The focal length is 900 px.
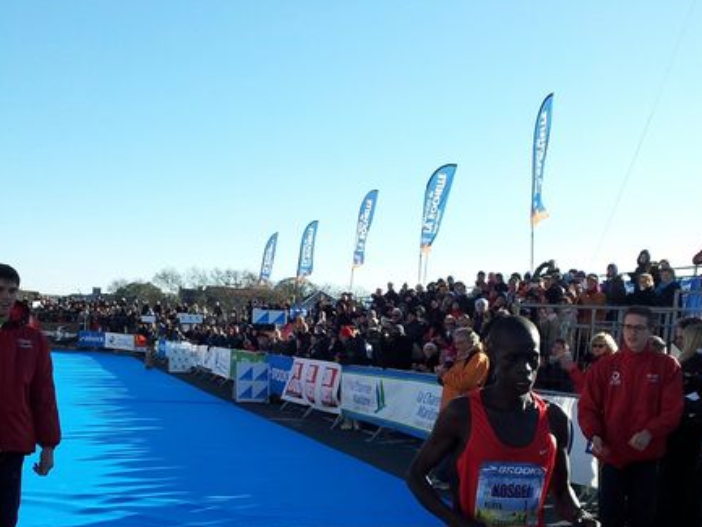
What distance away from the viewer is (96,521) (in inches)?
298

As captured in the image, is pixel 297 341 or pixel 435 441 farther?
pixel 297 341

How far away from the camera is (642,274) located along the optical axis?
1235cm

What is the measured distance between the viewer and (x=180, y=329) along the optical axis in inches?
1669

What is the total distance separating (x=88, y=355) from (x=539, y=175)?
28.1 m

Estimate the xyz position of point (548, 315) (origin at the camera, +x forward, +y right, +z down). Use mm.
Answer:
(13169, 2884, 757)

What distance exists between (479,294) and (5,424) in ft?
39.1

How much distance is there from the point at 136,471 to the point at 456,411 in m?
7.87

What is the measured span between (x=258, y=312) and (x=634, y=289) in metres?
20.1

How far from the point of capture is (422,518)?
28.1ft

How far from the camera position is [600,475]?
5.77 meters

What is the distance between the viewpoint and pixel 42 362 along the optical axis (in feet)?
16.6

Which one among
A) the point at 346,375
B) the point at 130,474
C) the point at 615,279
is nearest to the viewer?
the point at 130,474

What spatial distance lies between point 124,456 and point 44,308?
4870 centimetres

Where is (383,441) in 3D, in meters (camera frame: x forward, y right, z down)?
(13.97, 0.50, 2.77)

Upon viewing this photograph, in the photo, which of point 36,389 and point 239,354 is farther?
point 239,354

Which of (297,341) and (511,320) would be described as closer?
(511,320)

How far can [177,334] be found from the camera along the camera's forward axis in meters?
39.9

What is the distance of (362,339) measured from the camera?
55.4 ft

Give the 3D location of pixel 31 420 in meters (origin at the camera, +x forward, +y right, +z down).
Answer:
(4.94, -1.78, 0.87)

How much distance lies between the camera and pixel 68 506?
817 cm

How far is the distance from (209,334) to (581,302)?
2090cm

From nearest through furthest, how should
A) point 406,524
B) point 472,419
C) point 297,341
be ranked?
1. point 472,419
2. point 406,524
3. point 297,341
